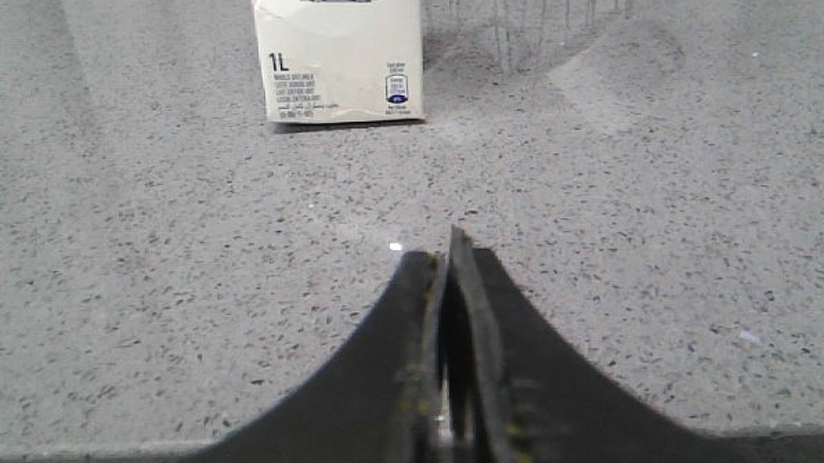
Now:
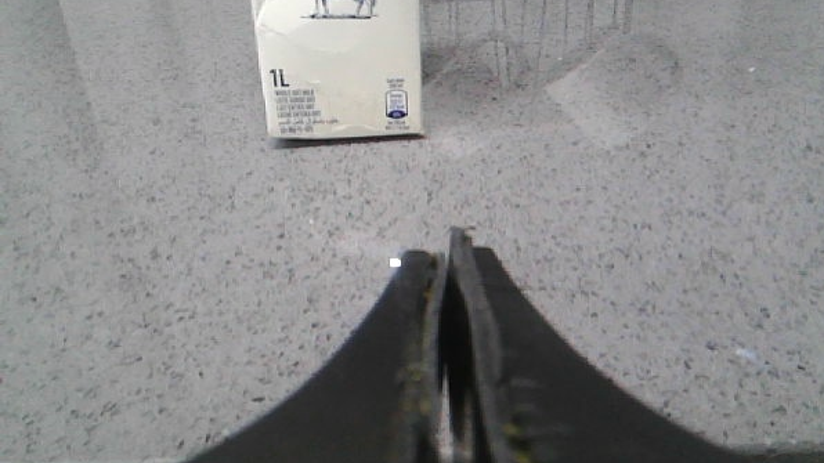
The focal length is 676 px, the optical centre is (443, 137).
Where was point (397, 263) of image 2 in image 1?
[397, 250]
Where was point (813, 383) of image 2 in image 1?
[818, 366]
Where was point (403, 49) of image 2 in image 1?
[403, 32]
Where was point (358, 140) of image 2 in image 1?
[359, 125]
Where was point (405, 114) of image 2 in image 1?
[406, 98]
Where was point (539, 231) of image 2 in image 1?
[541, 215]
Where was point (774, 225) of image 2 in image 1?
[779, 209]
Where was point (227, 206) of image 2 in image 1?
[226, 190]
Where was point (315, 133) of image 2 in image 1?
[315, 118]
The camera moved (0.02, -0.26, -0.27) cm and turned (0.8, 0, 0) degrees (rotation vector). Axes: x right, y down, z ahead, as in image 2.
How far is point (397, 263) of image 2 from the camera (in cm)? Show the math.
In image 1: (397, 250)
Lens distortion: small
Corrected for the turn = (397, 250) rotated by (-0.8, 0, 0) degrees = (397, 260)
Shift in y = 260 - 263 = -3 px, too small to triangulate
Depth by eye ~ 24.3 cm
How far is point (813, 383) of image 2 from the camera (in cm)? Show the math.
In image 1: (818, 366)
Lens distortion: small
Corrected for the turn = (818, 366) rotated by (-0.8, 0, 0) degrees = (820, 377)
Shift in x = 820 - 813 = 7 px, too small to triangulate
Depth by eye ~ 18.8 cm
